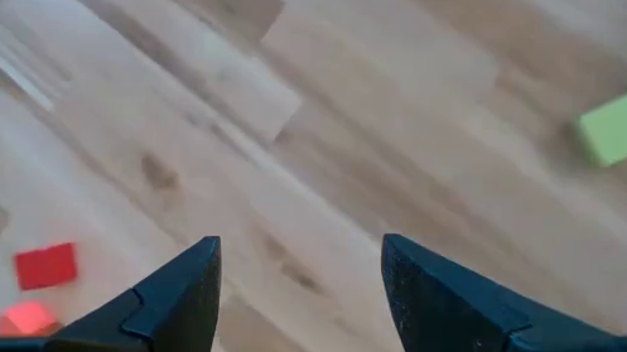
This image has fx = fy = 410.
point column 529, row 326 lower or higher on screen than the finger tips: Lower.
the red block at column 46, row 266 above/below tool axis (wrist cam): 12 centimeters down.
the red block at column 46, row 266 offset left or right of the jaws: 19 centimeters to the left.
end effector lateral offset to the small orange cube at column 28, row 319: 20 centimeters to the left.
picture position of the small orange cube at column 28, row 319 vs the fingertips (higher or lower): Lower.
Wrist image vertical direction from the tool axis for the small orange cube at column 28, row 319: Down.
